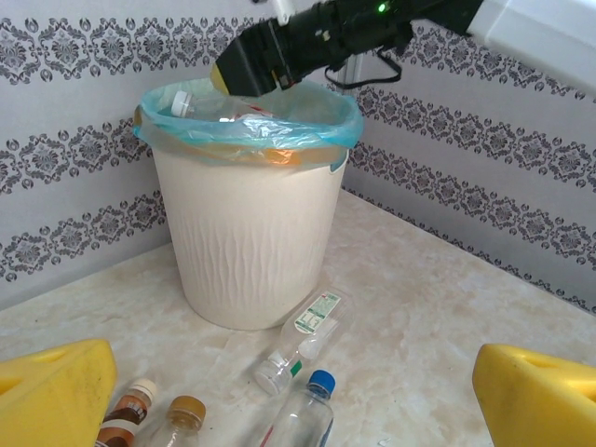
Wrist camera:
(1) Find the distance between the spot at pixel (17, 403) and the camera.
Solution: About 6.3 centimetres from the camera.
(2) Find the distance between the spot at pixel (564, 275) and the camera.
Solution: About 68.3 centimetres from the camera.
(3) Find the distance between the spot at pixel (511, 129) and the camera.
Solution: About 66.2 centimetres from the camera.
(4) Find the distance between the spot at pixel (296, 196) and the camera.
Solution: About 40.5 centimetres from the camera.
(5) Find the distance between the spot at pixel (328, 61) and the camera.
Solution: About 35.8 centimetres from the camera.
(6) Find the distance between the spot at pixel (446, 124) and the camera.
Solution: About 74.5 centimetres from the camera.
